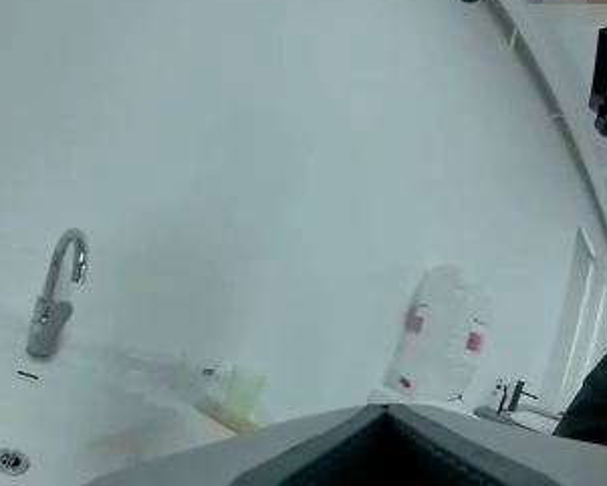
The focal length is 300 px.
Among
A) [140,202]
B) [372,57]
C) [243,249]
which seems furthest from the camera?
[372,57]

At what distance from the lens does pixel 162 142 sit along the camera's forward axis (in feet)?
2.217

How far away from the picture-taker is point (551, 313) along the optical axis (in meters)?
1.762

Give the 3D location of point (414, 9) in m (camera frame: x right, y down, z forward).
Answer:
(0.383, -0.937, 0.990)

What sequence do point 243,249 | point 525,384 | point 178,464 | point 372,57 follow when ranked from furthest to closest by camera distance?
point 525,384
point 372,57
point 243,249
point 178,464

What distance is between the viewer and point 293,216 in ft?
2.711

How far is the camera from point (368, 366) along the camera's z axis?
37.62 inches

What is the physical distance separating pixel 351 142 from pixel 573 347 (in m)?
3.285

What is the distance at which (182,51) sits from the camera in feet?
2.209

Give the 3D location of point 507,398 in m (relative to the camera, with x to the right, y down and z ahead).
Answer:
(1.241, 0.998, 1.493)

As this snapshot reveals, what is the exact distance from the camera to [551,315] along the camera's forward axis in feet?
5.791

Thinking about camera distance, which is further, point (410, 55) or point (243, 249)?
point (410, 55)

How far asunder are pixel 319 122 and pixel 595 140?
2389mm

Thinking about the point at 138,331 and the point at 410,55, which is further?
the point at 410,55

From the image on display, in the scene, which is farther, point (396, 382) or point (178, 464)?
point (396, 382)

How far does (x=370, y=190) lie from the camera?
93.6cm

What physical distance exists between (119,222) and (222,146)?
28.7 cm

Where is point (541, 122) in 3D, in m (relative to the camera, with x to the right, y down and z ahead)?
(1.489, -0.831, 1.521)

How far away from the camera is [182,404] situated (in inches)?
23.90

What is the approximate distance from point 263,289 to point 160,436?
408 millimetres

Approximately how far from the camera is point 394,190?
981mm

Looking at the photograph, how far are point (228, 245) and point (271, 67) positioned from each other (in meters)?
0.476

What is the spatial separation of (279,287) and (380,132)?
0.583m
